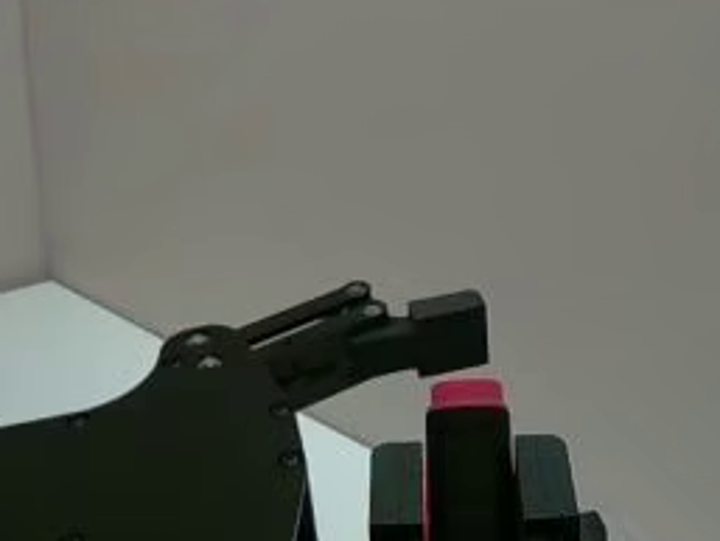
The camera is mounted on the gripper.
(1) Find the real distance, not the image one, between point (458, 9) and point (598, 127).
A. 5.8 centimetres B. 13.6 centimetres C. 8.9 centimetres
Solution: C. 8.9 centimetres
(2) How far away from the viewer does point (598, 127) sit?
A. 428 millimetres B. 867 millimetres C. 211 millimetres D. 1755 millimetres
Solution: A. 428 millimetres
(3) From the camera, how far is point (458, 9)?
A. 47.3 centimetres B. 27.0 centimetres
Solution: A. 47.3 centimetres
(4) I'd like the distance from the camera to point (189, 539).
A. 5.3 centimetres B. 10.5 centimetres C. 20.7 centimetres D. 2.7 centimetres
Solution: C. 20.7 centimetres
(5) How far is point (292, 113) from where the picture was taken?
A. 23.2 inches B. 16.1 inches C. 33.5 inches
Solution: A. 23.2 inches
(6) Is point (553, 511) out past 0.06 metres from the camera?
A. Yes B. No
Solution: A. Yes
